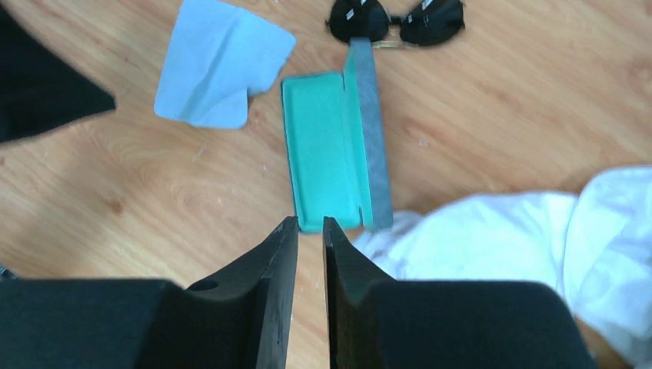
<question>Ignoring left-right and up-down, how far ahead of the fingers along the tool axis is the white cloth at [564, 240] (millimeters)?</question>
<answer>Depth-wise, along the approach, the white cloth at [564, 240] lies in front of the fingers by 83 millimeters.</answer>
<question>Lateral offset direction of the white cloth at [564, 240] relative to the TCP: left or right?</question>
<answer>Aligning the TCP with the white cloth at [564, 240] requires a shift to the right.</answer>
